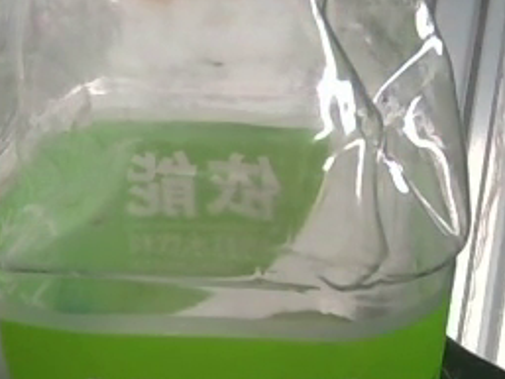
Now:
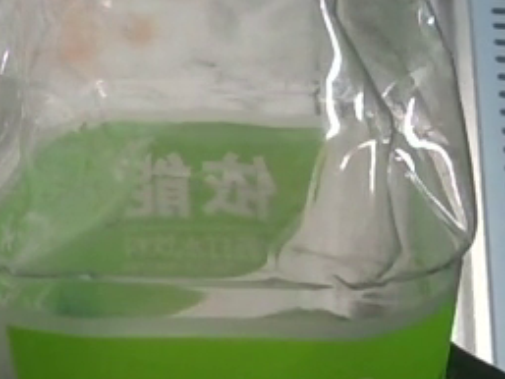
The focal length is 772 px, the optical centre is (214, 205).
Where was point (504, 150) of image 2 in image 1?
out of view
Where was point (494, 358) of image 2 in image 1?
out of view
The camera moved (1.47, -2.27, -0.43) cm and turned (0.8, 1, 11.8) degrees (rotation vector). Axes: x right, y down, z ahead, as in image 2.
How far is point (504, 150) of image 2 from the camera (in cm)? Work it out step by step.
In image 1: out of view, so can't triangulate
Depth ~ 42.3 cm
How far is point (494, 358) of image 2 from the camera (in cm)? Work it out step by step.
In image 1: out of view, so can't triangulate
Depth ~ 38.5 cm
